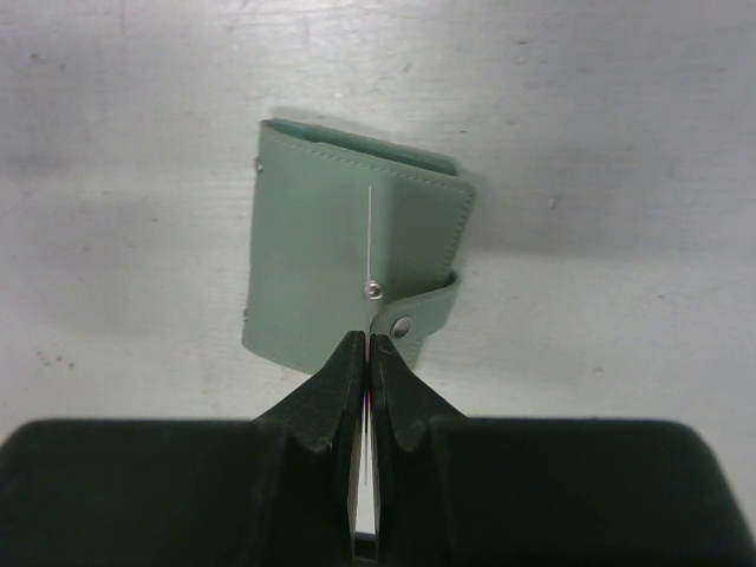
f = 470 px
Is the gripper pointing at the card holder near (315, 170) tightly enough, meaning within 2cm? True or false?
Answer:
false
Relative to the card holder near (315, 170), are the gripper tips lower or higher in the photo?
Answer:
lower
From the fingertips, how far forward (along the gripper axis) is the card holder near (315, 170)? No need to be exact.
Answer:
5cm
